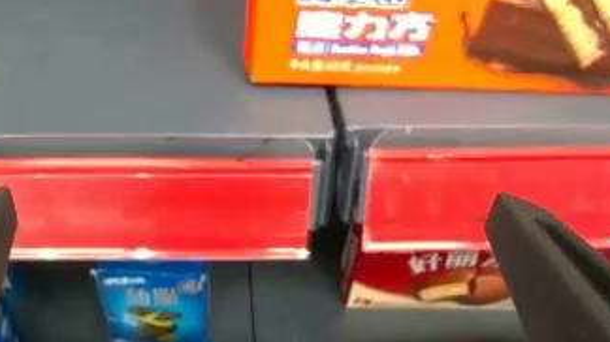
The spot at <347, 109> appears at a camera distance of 0.24 m.
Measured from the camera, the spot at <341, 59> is 0.24 m away.
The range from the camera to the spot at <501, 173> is 0.24 m.
